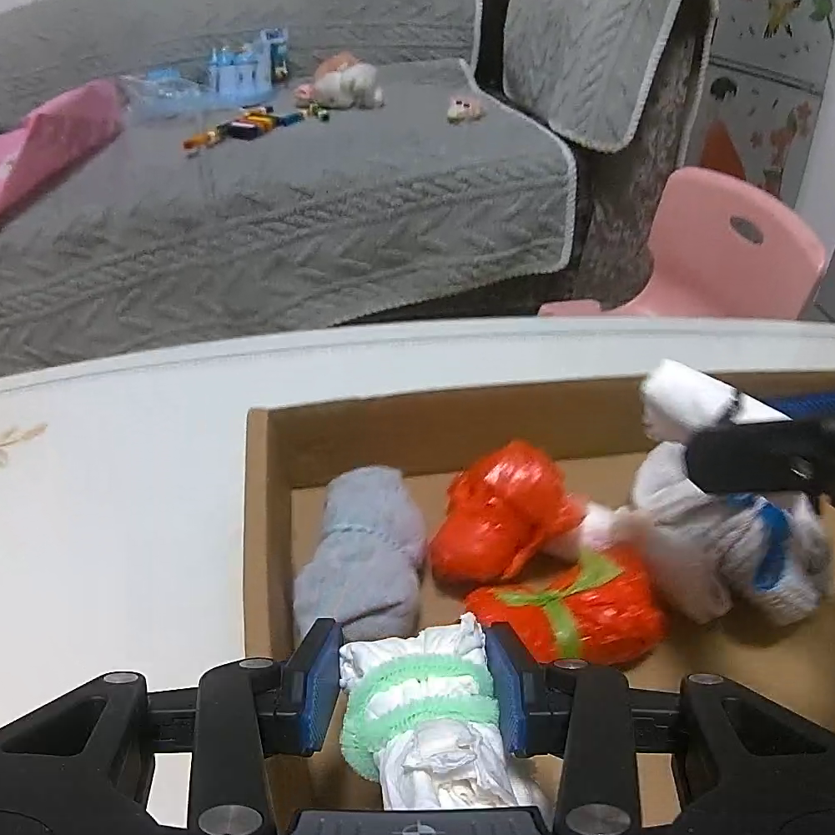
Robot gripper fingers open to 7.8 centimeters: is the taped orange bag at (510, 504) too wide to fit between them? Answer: No.
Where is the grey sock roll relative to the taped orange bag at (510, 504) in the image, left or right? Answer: Left.
